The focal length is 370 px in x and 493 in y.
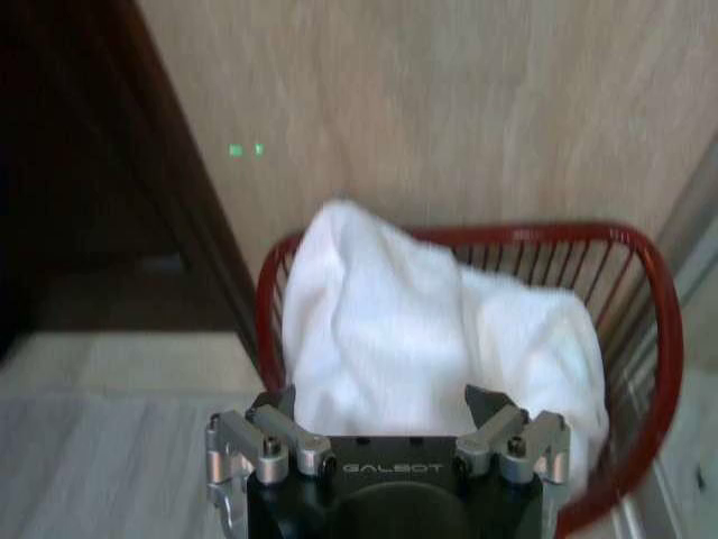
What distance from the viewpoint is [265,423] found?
5.70 inches

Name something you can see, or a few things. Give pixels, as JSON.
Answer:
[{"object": "hamper", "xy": [661, 326]}, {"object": "white towel", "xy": [432, 338]}]
